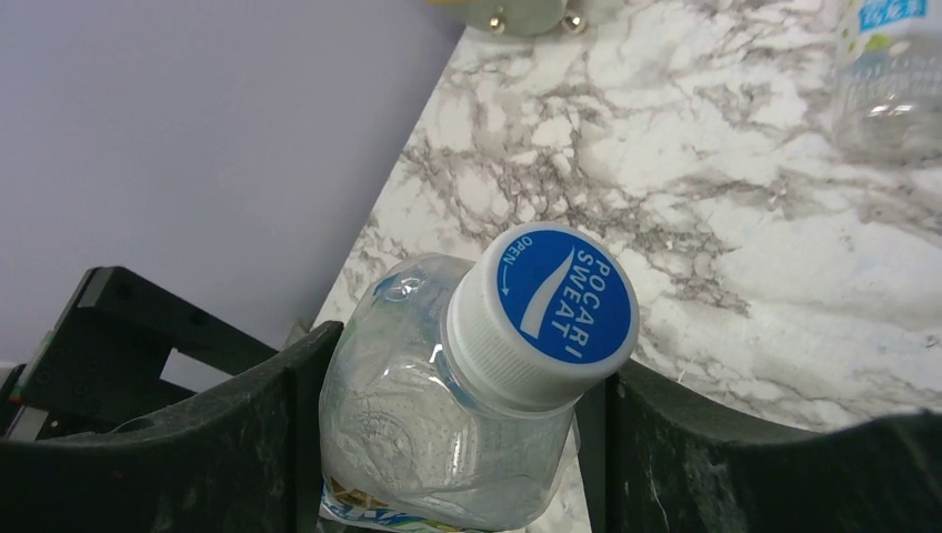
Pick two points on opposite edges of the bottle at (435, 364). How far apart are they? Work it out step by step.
True size: about 6.5 cm
Opposite edges: (351, 318), (575, 440)
Size in pixels = sqrt((575 - 351)^2 + (440 - 318)^2) = 255 px
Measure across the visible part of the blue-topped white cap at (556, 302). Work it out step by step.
True size: about 3.8 cm
Opposite edges: (467, 381), (610, 256)
Size in pixels = sqrt((610 - 467)^2 + (381 - 256)^2) = 190 px
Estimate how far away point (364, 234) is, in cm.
76.7
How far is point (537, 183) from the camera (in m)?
0.553
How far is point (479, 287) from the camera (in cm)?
8.7
